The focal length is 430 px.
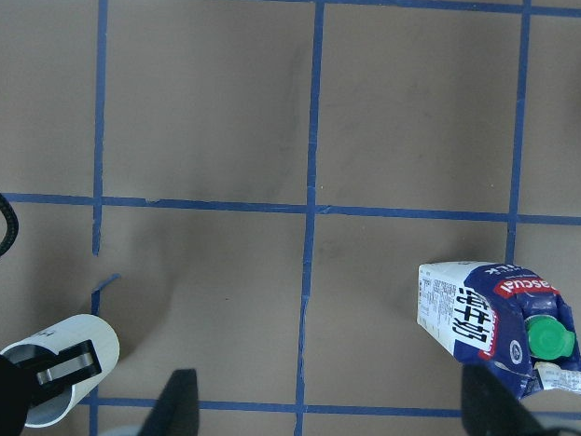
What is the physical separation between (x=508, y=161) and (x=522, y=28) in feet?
0.50

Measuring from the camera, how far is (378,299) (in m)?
0.51

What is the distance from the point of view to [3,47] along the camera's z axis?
48.6cm

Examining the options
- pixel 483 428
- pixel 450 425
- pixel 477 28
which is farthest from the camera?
pixel 450 425

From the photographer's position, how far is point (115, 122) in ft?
1.61

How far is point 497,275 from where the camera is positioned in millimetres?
365

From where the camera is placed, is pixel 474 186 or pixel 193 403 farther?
pixel 474 186

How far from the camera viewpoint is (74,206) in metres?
0.50

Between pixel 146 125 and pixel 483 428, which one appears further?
pixel 146 125

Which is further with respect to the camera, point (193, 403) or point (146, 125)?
point (146, 125)

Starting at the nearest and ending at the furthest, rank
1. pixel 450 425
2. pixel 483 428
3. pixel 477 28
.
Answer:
pixel 483 428
pixel 477 28
pixel 450 425

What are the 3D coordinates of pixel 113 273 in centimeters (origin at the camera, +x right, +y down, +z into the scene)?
(-20.5, 6.4, 50.3)

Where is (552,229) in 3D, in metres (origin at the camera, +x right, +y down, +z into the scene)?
(0.309, 0.014, 0.502)

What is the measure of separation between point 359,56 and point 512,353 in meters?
0.34

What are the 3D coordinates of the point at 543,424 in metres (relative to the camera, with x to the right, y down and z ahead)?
(0.309, 0.253, 0.518)

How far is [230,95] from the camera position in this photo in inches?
19.30

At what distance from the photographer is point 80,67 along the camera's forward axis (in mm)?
488

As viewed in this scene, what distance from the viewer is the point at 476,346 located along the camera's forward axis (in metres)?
0.38

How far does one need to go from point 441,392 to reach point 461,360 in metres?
0.15

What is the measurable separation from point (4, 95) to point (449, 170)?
1.687 ft

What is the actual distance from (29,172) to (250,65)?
28.0 centimetres

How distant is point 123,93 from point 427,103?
0.35 m

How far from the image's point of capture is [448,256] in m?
0.50
